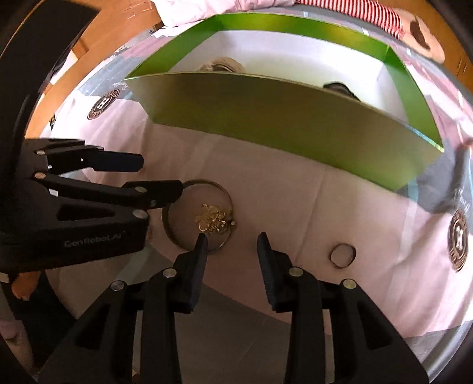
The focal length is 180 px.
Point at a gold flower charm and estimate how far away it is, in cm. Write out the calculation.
Pixel: (212, 221)
Endpoints: (199, 215), (228, 226)
Apparent size = √((228 − 199)² + (226 − 215)²) = 31 px
Real size ≈ 2.4 cm
Distance = focal length × real size ÷ apparent size = 180 × 2.4 ÷ 31 = 13.9 cm
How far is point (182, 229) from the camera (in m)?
0.138
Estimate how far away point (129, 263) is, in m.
0.132
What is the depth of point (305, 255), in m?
0.117
